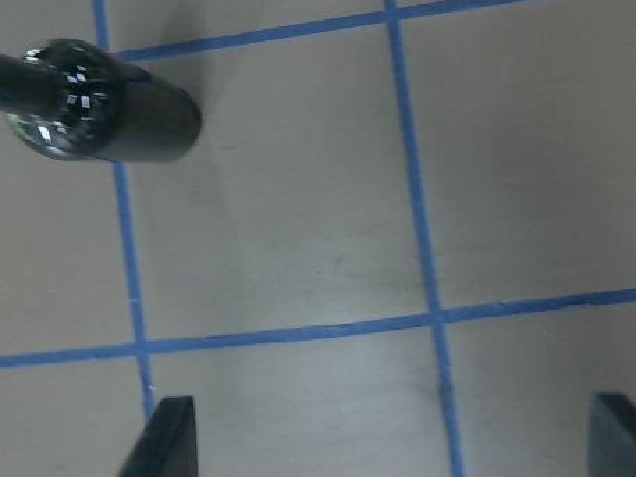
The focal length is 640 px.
sideways move needed to align with the bottle at (78, 103)? Reply in plain English.
Roughly 15.2 centimetres to the left for the bottle at (78, 103).
What distance is the bottle at (78, 103) from the camera at? Reply in plain English.
Estimated at 34.6 centimetres.
In the end effector's frame, what's the up/down move from the current aim to the bottle at (78, 103)? Reply in plain English.
It's 7.8 centimetres up.
